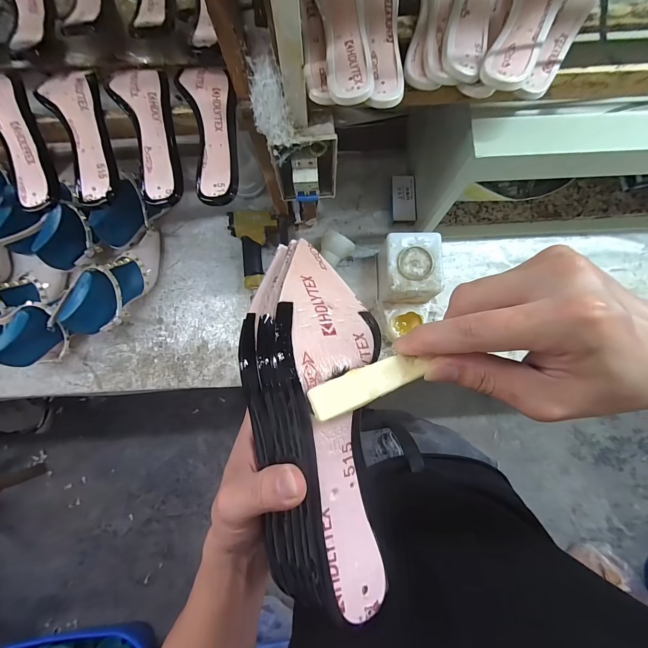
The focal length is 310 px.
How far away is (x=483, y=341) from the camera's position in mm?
153

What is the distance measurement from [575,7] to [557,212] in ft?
1.291

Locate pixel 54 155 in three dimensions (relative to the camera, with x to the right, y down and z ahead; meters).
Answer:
(-0.342, -0.213, 0.390)

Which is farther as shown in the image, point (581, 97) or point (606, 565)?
point (606, 565)

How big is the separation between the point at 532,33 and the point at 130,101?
464 millimetres

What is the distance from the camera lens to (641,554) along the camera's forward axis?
1.152m

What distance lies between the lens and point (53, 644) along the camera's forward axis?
3.208 ft

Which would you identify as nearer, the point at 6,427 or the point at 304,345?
the point at 304,345

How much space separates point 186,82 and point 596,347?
50.0cm

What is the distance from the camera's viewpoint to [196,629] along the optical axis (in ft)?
0.830

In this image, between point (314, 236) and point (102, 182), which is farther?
point (314, 236)

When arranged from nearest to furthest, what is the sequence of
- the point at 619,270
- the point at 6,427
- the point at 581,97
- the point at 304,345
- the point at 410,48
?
the point at 304,345 → the point at 410,48 → the point at 581,97 → the point at 619,270 → the point at 6,427

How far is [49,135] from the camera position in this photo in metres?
0.391

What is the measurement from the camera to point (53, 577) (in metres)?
1.139

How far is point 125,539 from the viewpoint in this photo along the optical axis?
1.178m

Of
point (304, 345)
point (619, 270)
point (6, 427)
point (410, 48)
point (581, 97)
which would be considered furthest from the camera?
point (6, 427)

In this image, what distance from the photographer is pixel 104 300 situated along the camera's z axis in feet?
1.906

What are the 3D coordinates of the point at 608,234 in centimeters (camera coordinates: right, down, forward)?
(61.3, -19.4, 66.4)

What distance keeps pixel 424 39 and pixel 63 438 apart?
164.0 cm

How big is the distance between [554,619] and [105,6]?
2.670 ft

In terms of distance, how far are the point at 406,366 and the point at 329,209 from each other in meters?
0.583

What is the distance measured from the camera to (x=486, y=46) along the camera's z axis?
1.115ft

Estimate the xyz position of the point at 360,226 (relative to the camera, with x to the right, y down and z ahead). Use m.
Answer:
(0.082, -0.218, 0.691)
